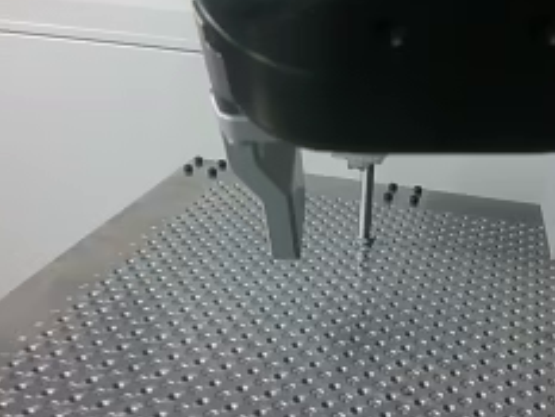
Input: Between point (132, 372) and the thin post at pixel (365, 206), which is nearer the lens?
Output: Point (132, 372) is closer to the camera.
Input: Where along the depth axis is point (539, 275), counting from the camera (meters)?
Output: Roughly 0.642 m from the viewpoint.
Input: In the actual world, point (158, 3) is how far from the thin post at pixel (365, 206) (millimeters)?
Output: About 1090 mm.
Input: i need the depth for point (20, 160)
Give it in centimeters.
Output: Roughly 162.5 cm from the viewpoint.
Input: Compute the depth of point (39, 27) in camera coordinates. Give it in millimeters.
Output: Looks like 1479 mm.
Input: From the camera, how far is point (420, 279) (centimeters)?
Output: Approximately 63.7 cm.
